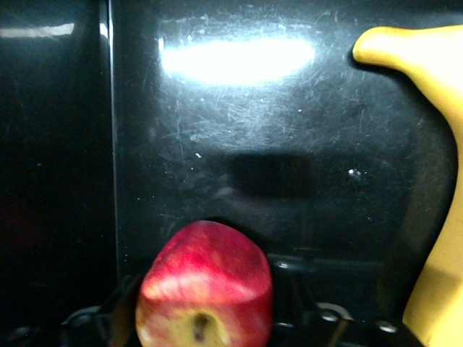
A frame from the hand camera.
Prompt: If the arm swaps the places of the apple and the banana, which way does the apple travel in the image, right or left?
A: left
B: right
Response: B

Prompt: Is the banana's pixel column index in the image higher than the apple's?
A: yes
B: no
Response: A

